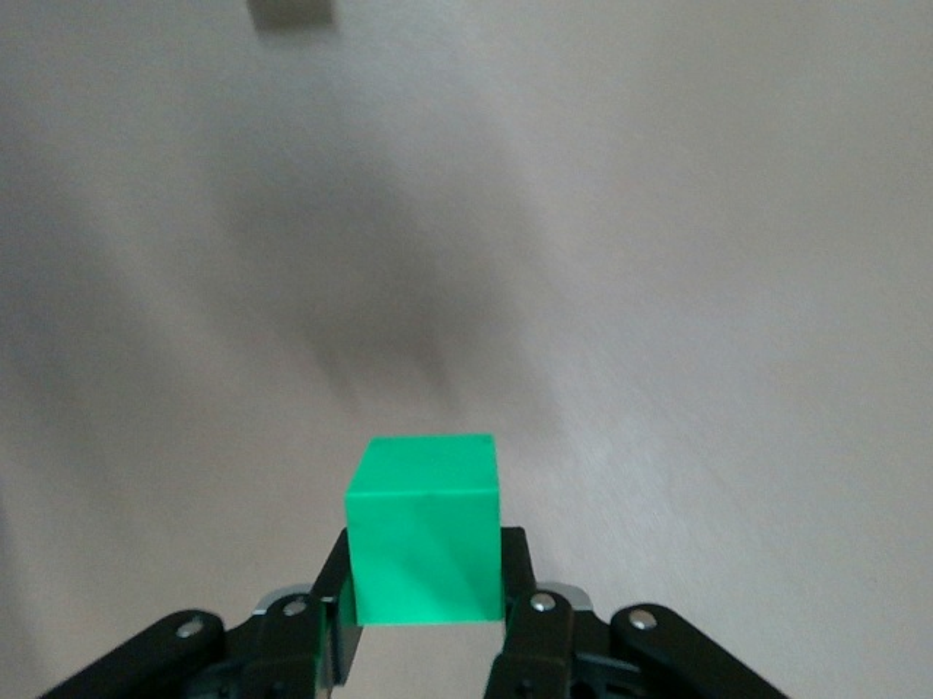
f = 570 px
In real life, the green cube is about 49 millimeters long.
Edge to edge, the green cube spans 34 millimeters.
